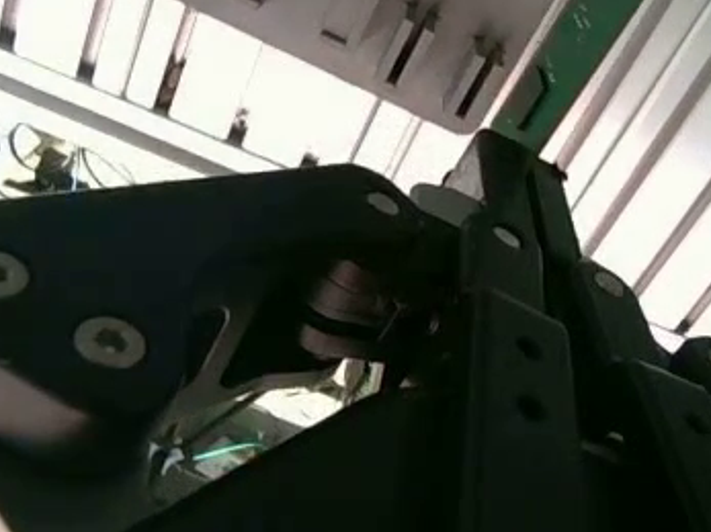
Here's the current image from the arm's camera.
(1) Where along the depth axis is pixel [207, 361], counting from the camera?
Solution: 4.0 inches
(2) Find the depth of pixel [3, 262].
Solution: 3.2 inches
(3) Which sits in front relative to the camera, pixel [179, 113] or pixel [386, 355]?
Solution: pixel [386, 355]
